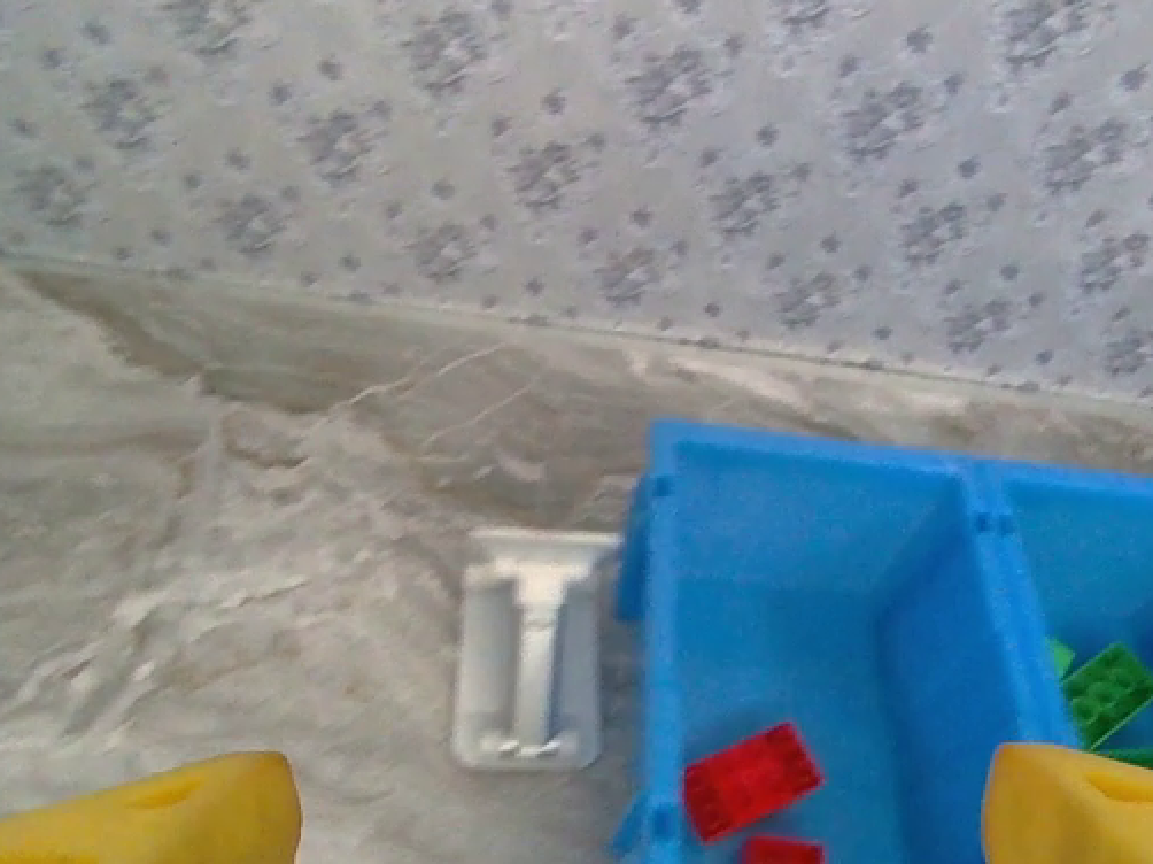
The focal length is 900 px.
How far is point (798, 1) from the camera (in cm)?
43.2
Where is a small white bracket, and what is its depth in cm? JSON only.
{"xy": [534, 649], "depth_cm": 38.5}
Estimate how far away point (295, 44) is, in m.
0.454
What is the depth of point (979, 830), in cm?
35.5
